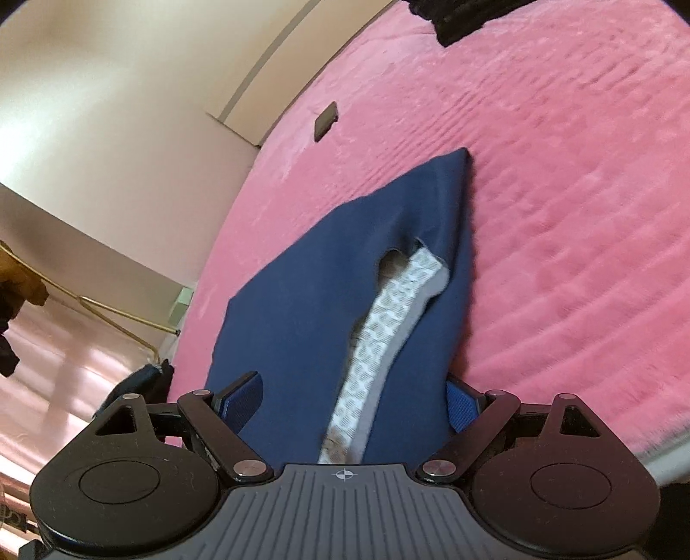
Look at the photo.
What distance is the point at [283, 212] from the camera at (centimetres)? 59
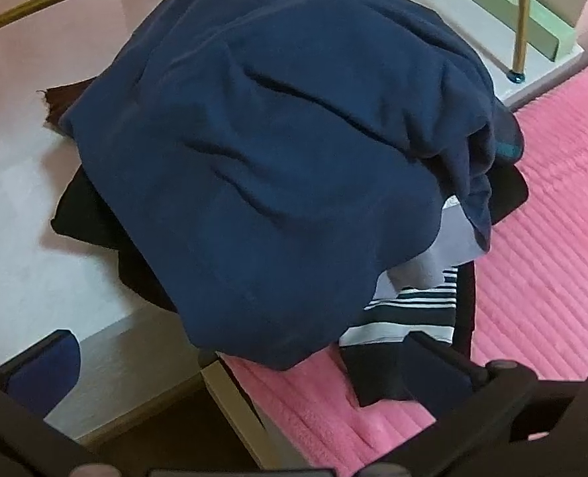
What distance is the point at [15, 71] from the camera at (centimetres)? 64
